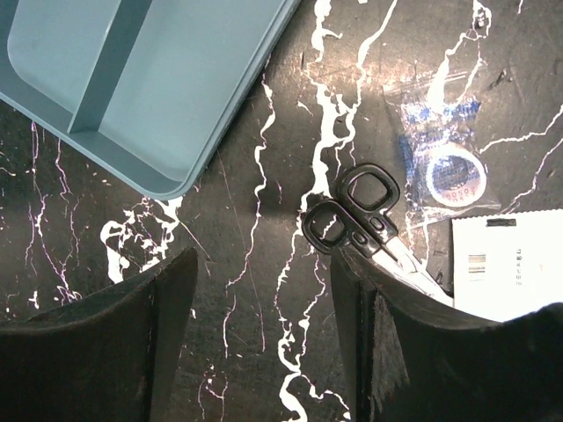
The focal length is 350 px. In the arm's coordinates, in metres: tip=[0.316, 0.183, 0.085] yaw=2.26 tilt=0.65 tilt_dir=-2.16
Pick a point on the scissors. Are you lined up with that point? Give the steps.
Scissors: at (356, 215)
Going straight down, the gripper lands at: (290, 213)
Offset right in the image ≈ 0.040 m
Offset up in the image ≈ 0.000 m
Image right, in the arm's axes = (cos(yaw), sin(yaw)) = (cos(2.26), sin(2.26)) = (-0.636, 0.772)
Image up, in the arm's axes = (-sin(yaw), cos(yaw)) = (-0.772, -0.636)
Move = offset right × image right + offset up × image up = 0.040 × (-0.636, 0.772) + 0.000 × (-0.772, -0.636) = (-0.025, 0.031) m
Goal = tip + move = (0.316, 0.183) + (-0.025, 0.031) = (0.291, 0.214) m
Length of the move = √((-0.025)² + 0.031²) = 0.040 m
Lined up (within 0.02 m)? 0.040 ≥ 0.02, so no
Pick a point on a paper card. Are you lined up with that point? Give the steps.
Paper card: at (510, 264)
Going straight down, the gripper lands at: (290, 213)
Offset right in the image ≈ 0.130 m
Offset up in the image ≈ -0.024 m
Image right, in the arm's axes = (cos(yaw), sin(yaw)) = (cos(2.26), sin(2.26)) = (-0.636, 0.772)
Image up, in the arm's axes = (-sin(yaw), cos(yaw)) = (-0.772, -0.636)
Move = offset right × image right + offset up × image up = 0.130 × (-0.636, 0.772) + (-0.024) × (-0.772, -0.636) = (-0.064, 0.116) m
Goal = tip + move = (0.316, 0.183) + (-0.064, 0.116) = (0.252, 0.299) m
Length of the move = √((-0.064)² + 0.116²) = 0.132 m
Lined up (within 0.02 m)? 0.132 ≥ 0.02, so no
